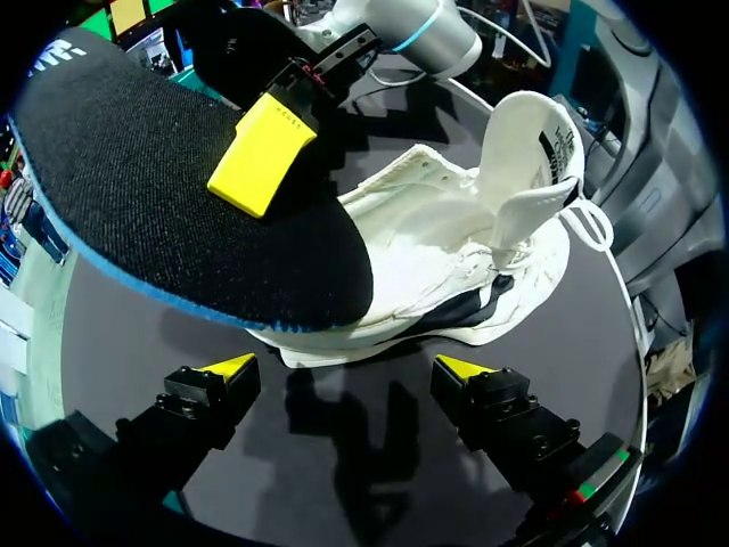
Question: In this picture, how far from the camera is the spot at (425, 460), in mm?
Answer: Approximately 141 millimetres.

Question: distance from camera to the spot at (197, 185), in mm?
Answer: Roughly 53 millimetres from the viewpoint.

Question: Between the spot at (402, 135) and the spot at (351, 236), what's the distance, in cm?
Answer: The distance is about 28.6 centimetres.

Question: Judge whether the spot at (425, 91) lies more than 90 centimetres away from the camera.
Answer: nope

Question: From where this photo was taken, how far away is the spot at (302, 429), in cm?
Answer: Maybe 15.6 centimetres.

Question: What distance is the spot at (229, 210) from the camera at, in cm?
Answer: Maybe 6.2 centimetres.

